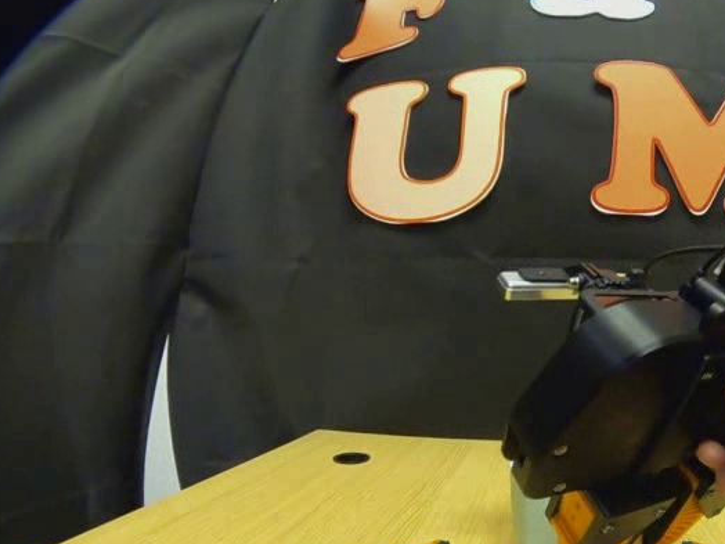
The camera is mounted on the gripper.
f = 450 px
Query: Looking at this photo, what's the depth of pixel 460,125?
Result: Around 332 millimeters.
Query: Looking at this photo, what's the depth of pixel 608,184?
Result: Around 281 millimeters.
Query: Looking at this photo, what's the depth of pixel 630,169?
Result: Around 275 millimeters.
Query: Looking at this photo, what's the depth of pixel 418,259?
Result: Around 336 millimeters.
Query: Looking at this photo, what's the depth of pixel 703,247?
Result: Around 247 millimeters.
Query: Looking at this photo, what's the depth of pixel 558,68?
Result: Around 310 millimeters.
